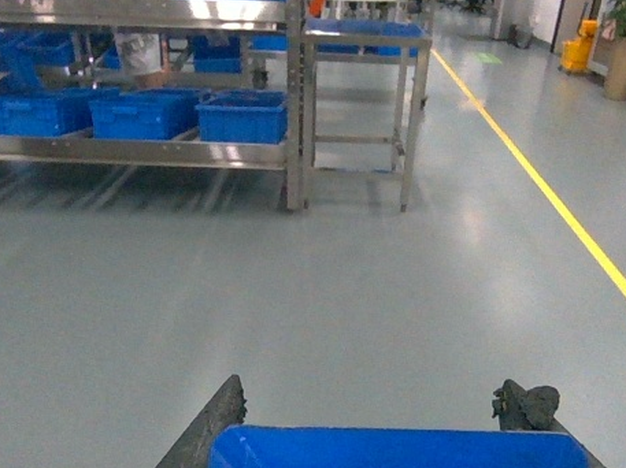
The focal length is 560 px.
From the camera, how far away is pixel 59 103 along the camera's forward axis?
2437mm

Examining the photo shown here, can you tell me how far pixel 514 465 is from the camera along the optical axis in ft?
0.20

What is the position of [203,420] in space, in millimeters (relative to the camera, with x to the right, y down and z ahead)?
(-17, 29, 84)

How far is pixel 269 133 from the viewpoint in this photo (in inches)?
92.83

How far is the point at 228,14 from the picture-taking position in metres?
2.12

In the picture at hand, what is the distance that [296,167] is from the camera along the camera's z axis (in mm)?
2529

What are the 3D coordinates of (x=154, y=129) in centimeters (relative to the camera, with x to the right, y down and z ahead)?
(-66.9, -43.9, 240.3)

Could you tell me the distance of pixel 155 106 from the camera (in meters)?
2.37

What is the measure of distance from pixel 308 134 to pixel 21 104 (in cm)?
122.3

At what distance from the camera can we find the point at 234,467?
0.06m

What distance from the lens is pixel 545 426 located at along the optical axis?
0.09 m

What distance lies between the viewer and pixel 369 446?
6.3cm

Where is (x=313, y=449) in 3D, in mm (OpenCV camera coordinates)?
(0, 25, 62)
